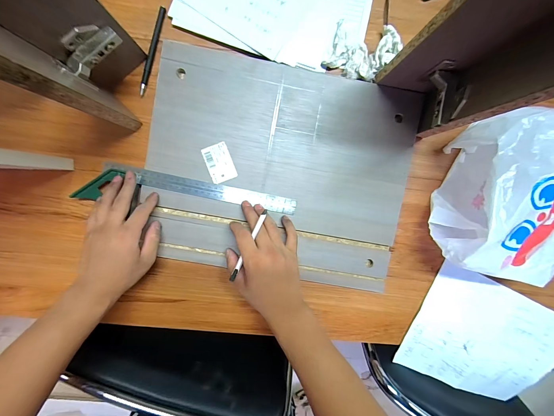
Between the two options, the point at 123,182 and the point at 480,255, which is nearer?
the point at 480,255

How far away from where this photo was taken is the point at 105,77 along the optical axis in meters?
0.395

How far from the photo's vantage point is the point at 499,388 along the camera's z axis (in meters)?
0.510

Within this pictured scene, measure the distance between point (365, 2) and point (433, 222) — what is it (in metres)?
0.360

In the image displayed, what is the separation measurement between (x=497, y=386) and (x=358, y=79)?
2.050 ft

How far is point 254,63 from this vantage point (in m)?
0.408

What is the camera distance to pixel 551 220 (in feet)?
1.116

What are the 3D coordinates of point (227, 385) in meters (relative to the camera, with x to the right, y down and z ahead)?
(-0.085, 0.307, 0.457)

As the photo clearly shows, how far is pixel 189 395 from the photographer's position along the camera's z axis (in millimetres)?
436

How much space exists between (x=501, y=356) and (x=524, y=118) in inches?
16.52

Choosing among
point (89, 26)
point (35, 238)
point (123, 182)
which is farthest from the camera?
point (35, 238)

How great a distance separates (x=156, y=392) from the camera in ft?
1.396

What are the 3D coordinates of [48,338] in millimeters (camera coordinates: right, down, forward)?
(-248, 141, 287)

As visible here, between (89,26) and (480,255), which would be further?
(480,255)

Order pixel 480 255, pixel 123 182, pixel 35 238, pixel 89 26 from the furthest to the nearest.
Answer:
pixel 35 238 > pixel 123 182 > pixel 480 255 > pixel 89 26

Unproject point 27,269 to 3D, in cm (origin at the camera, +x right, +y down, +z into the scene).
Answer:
(-41.6, 10.3, 44.0)

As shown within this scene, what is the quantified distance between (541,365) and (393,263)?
13.71 inches

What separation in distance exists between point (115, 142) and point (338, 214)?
384mm

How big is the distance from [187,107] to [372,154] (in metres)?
0.299

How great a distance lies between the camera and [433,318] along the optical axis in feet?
1.534

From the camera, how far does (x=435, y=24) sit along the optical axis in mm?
277

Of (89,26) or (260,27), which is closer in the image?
(89,26)

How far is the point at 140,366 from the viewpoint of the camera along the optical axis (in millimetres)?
435
